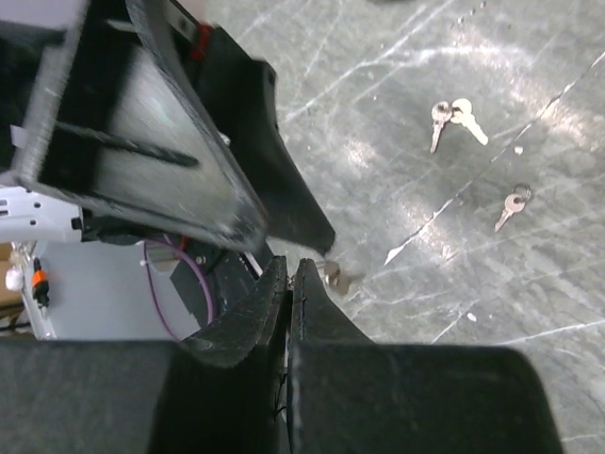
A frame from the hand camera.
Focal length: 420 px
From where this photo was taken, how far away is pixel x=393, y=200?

Around 39.6 cm.

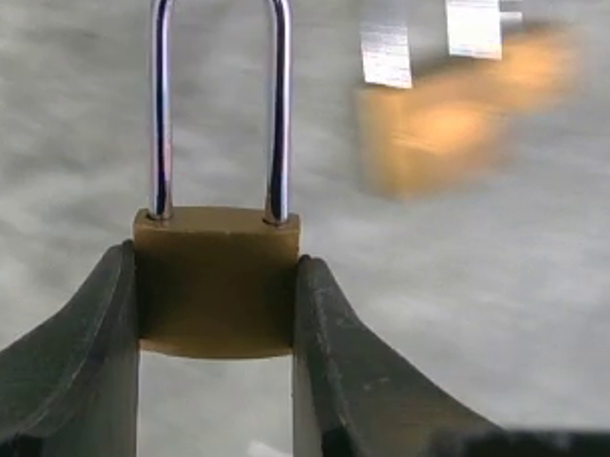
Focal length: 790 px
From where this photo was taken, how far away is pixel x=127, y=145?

Around 26.4 cm.

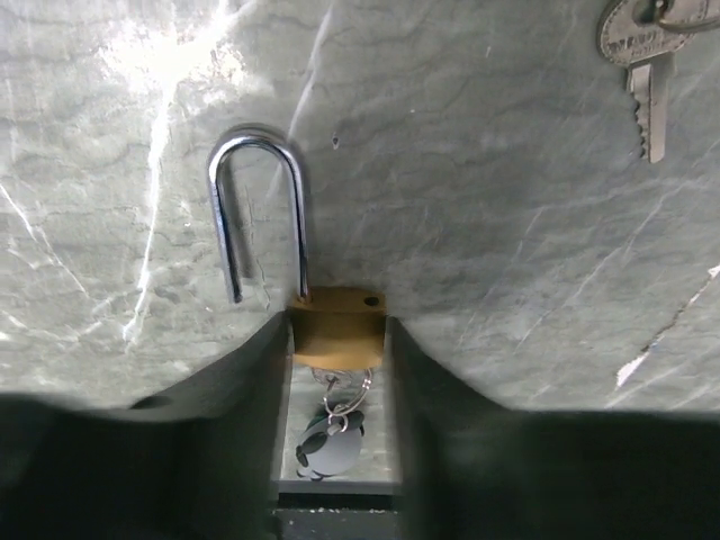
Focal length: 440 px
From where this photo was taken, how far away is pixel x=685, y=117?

Around 10.6 cm.

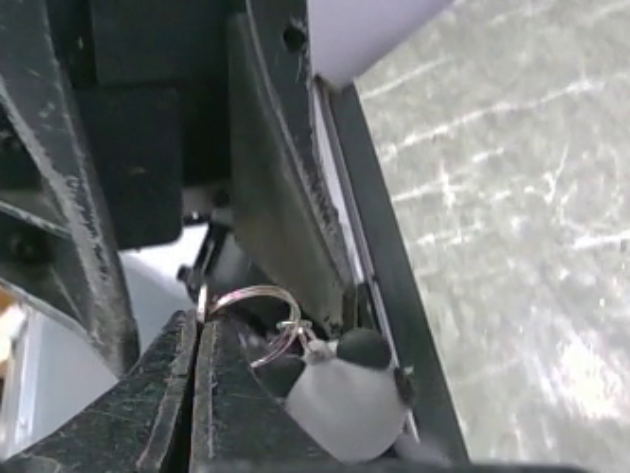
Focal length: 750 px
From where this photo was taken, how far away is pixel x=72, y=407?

Around 85.0 cm.

